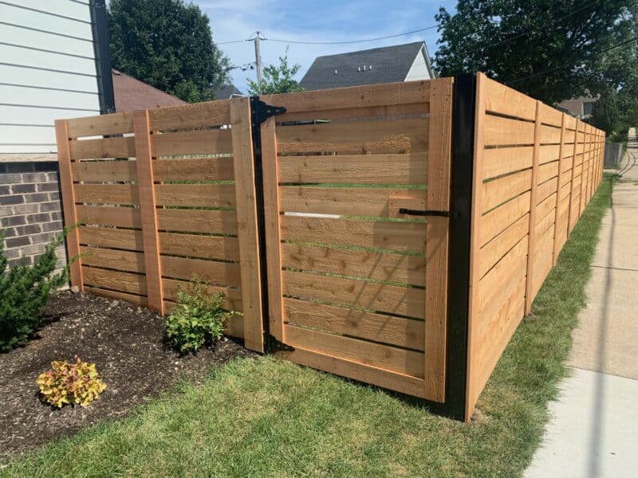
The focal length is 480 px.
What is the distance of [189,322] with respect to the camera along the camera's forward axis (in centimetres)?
365

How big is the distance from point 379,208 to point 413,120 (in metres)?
0.57

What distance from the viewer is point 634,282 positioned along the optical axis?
5.78m

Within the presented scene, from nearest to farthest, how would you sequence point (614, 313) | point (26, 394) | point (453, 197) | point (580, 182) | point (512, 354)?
1. point (453, 197)
2. point (26, 394)
3. point (512, 354)
4. point (614, 313)
5. point (580, 182)

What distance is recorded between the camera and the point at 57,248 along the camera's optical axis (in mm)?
5062

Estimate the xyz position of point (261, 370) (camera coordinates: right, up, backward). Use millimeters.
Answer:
(-426, -973, -3508)

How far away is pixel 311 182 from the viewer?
3.23 meters

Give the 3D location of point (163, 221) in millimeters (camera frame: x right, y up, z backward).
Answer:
(-1362, 157, -4156)

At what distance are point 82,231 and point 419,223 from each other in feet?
12.0

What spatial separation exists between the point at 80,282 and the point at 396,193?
3.72 metres

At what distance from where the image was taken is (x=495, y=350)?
3.40 metres

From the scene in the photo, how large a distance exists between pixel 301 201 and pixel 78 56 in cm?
405

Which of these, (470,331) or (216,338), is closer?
(470,331)

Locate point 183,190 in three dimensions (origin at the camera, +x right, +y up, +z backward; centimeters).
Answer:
(-113, 41, -397)

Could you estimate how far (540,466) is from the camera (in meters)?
2.52

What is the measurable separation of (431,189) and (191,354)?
224 centimetres

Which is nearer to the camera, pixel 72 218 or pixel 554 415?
pixel 554 415

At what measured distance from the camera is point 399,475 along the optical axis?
2.43 meters

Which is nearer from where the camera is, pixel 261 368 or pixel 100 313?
pixel 261 368

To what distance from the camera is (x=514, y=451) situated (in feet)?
8.59

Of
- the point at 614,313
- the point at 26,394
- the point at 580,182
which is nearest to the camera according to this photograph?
the point at 26,394

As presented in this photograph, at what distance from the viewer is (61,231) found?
4.99m

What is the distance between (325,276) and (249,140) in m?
1.13
